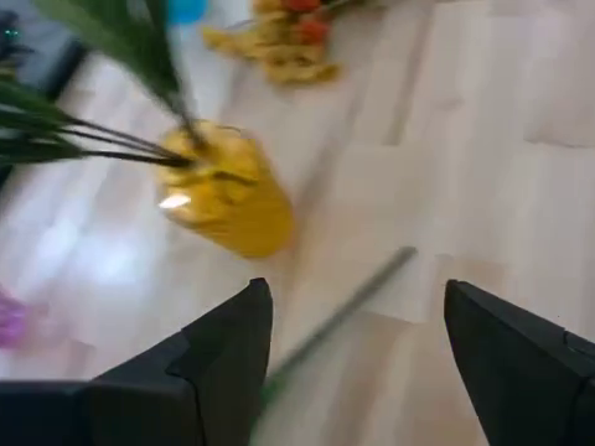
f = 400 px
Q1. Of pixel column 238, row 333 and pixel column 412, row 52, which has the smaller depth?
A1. pixel column 238, row 333

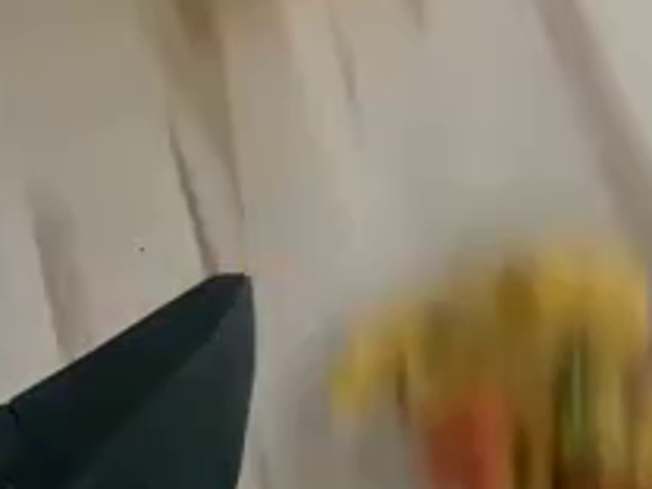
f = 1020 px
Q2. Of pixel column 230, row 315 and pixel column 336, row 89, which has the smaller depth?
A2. pixel column 230, row 315

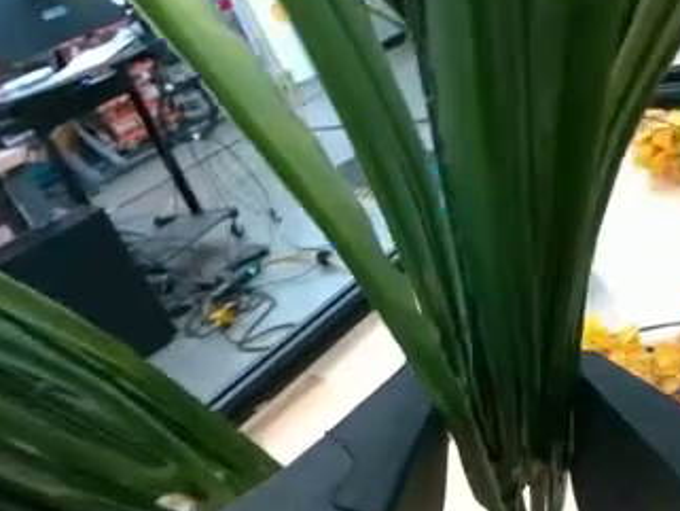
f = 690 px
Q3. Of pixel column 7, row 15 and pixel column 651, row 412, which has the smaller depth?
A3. pixel column 651, row 412

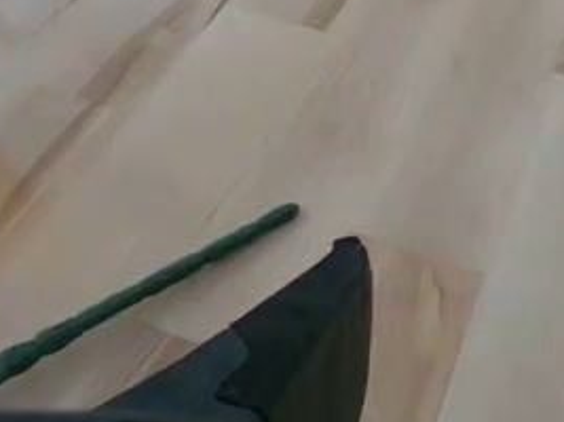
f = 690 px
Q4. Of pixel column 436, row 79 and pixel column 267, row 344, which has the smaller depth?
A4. pixel column 267, row 344

